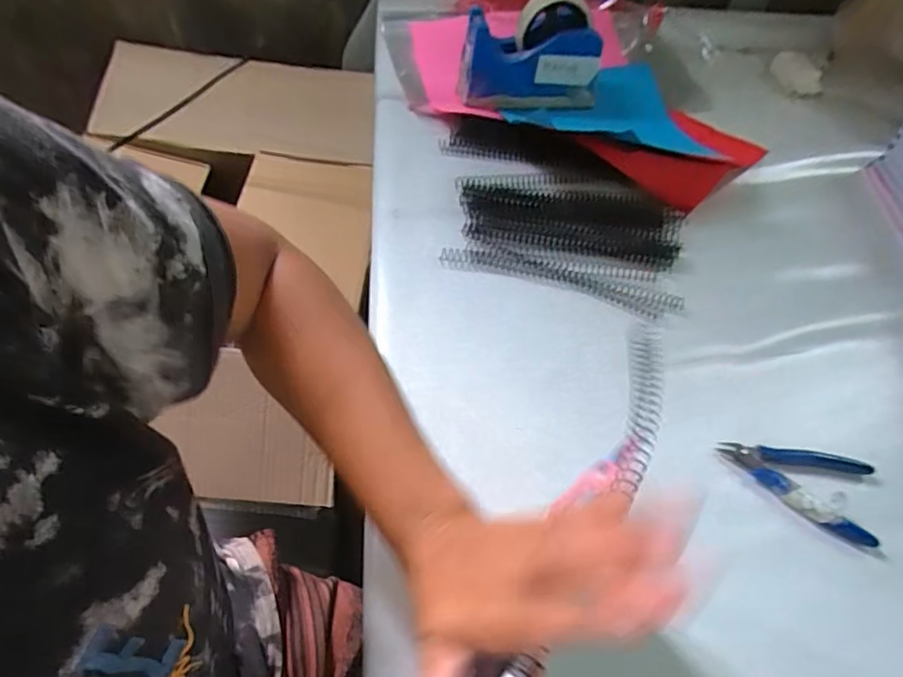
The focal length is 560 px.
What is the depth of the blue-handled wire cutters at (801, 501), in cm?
44.3
